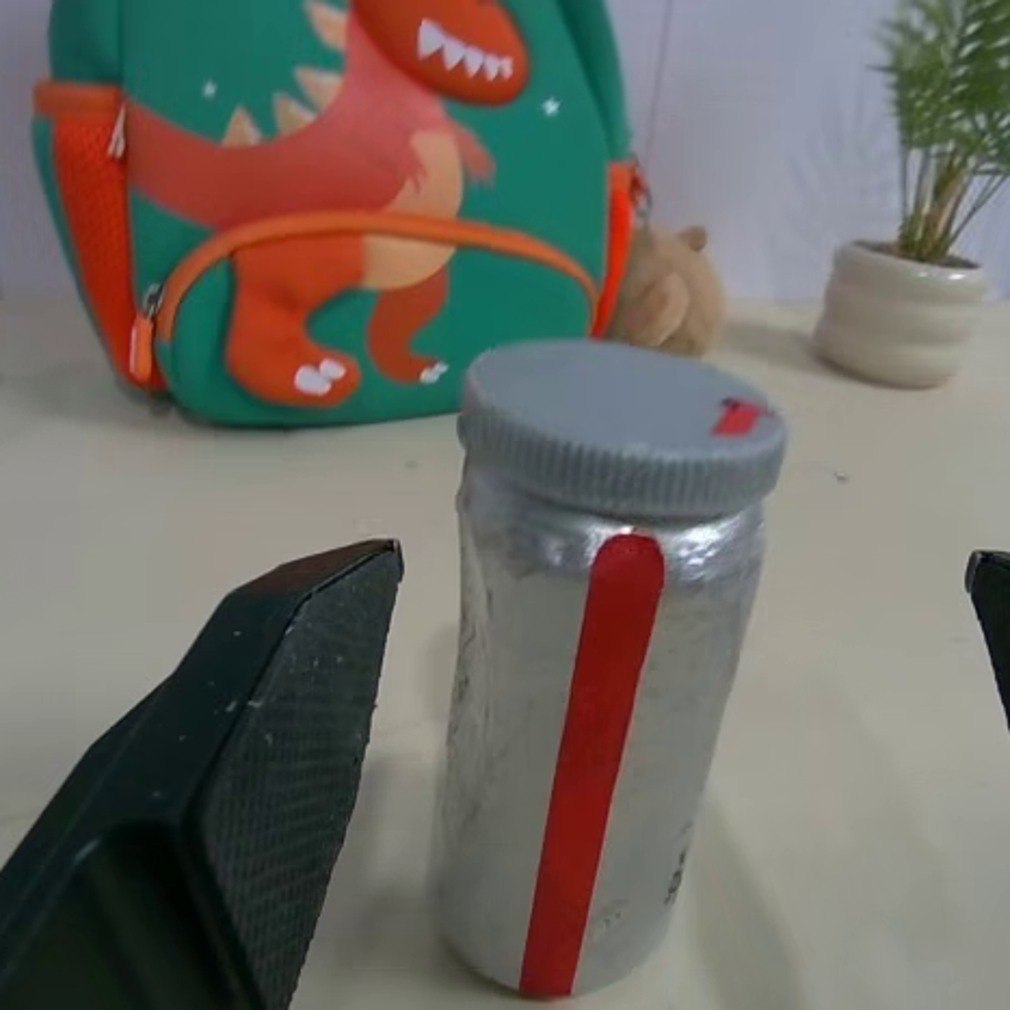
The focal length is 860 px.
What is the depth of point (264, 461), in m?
0.329
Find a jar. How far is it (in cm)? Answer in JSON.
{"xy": [597, 738], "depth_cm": 12.5}
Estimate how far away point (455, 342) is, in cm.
37.4
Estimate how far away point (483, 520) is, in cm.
11.6
